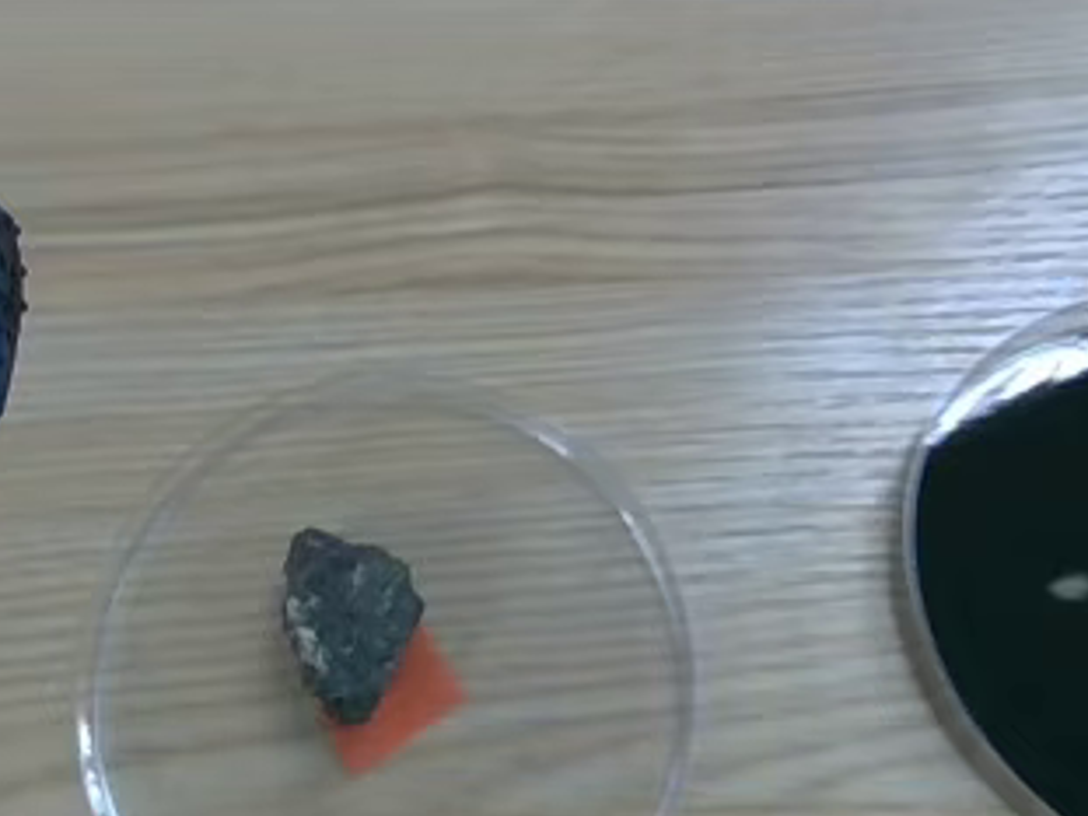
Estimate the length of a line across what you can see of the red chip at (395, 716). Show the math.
Physical size ≈ 2.2 cm
Edges: (351, 769), (446, 658)
Size in the image = √((446 − 351)² + (769 − 658)²) = 146 px
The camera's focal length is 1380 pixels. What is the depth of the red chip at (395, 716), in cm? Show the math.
Depth = focal length × physical size / size in the image = 1380 × 2.2 / 146 = 20.8 cm
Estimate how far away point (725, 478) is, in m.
0.22
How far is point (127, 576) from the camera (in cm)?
22.3
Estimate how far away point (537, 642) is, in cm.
21.3
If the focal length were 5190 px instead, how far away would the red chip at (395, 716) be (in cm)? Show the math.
Depth = focal length × physical size / size in the image = 5190 × 2.2 / 146 = 78.2 cm
